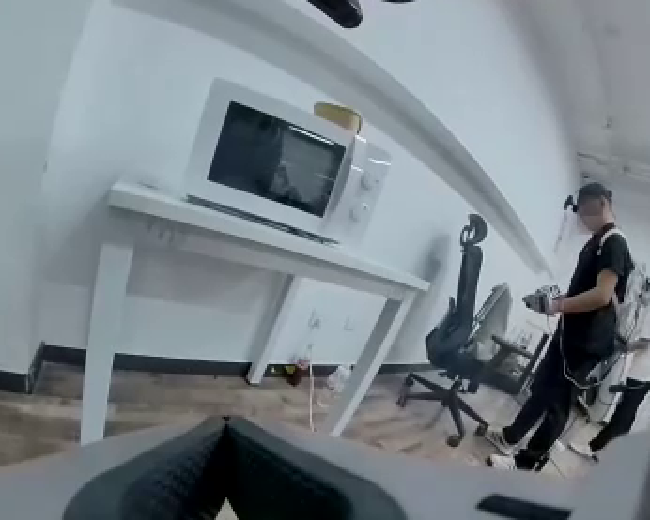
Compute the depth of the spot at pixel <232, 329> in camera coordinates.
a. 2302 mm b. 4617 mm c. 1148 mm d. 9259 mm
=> c
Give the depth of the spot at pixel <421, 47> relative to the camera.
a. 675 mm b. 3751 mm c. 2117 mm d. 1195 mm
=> d
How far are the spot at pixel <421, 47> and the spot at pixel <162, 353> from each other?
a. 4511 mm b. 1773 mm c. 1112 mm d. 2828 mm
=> b
